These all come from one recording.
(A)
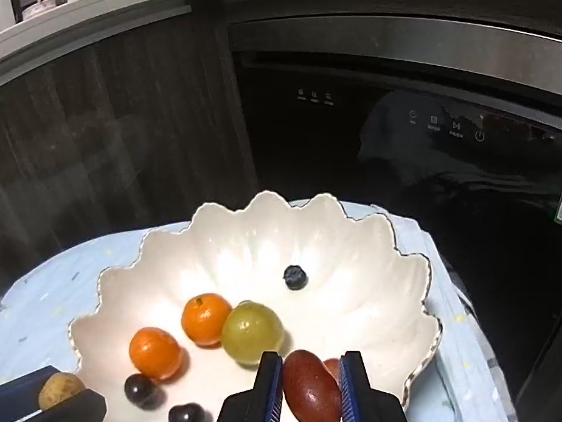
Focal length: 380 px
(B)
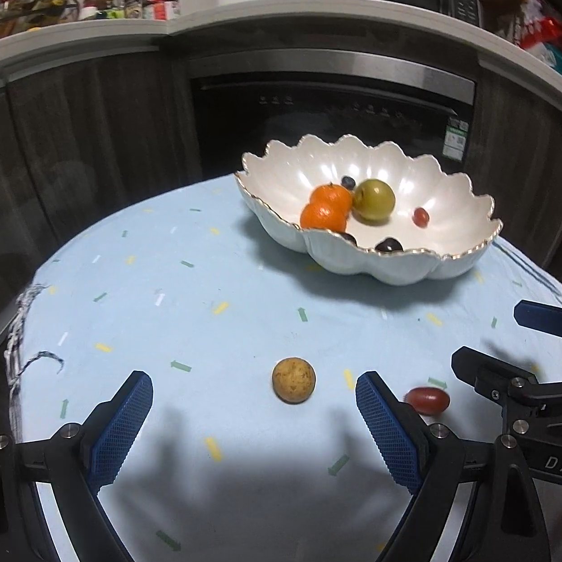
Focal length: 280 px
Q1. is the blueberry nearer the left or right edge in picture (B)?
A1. right

